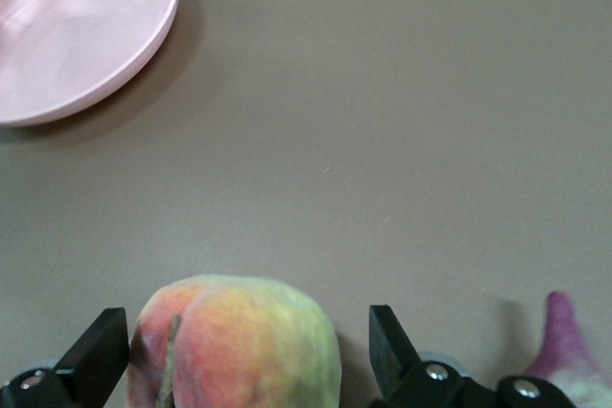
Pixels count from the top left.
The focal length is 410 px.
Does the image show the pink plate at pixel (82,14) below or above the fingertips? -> Above.
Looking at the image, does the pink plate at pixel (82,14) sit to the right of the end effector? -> No.
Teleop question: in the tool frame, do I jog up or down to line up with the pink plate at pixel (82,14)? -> Up.
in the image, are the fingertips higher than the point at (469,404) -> Yes.
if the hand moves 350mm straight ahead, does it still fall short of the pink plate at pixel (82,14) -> No.
